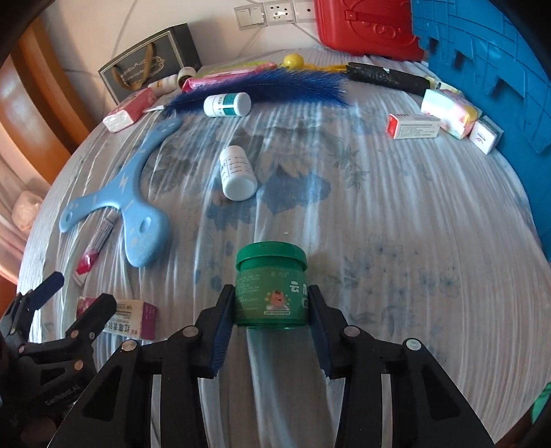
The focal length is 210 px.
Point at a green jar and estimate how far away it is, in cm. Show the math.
Pixel: (271, 284)
Edges: (235, 285), (307, 285)
Apparent size = 307 - 235 = 72 px
True size ≈ 3.8 cm
Distance = focal length · true size / apparent size = 210 · 3.8 / 72 = 11.1 cm
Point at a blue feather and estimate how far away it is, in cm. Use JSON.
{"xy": [268, 88], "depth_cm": 25.6}
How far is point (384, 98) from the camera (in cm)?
23.7
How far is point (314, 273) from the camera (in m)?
0.137
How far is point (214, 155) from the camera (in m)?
0.216
